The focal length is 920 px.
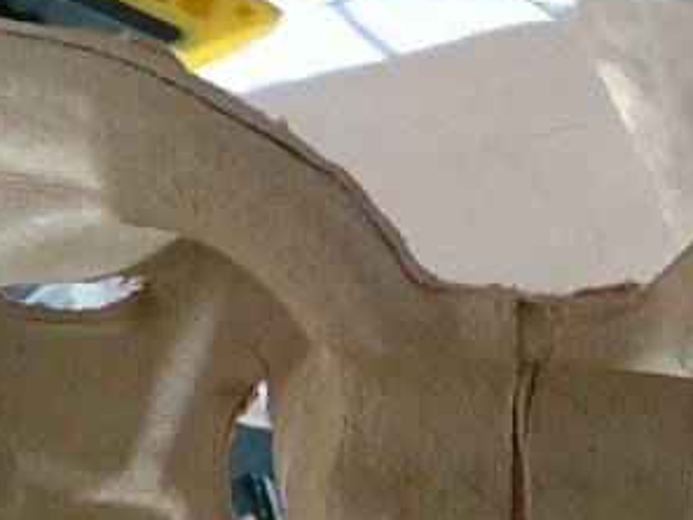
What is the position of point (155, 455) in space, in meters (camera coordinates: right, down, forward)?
(-0.021, 0.022, 0.108)

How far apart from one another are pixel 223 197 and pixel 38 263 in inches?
0.93

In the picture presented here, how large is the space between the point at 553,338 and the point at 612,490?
0.043 ft

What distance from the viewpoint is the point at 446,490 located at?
7.1 centimetres

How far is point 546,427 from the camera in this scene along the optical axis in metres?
0.071

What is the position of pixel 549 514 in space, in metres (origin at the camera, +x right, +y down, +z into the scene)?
(0.016, 0.020, 0.071)

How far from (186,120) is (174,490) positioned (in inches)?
2.10

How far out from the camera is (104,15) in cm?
25.1

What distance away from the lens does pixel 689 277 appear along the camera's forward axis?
7.1 cm

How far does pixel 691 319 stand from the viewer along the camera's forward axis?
0.069 m

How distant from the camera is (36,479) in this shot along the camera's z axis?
0.366ft

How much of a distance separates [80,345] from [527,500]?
0.059m

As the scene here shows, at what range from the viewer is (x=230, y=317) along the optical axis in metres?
0.103

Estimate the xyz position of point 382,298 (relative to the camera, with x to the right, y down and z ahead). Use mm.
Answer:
(3, 3, 72)

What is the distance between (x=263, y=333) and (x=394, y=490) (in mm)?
33

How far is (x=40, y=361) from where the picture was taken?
0.110m

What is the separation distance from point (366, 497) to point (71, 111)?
0.036m

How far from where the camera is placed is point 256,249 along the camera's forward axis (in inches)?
2.89
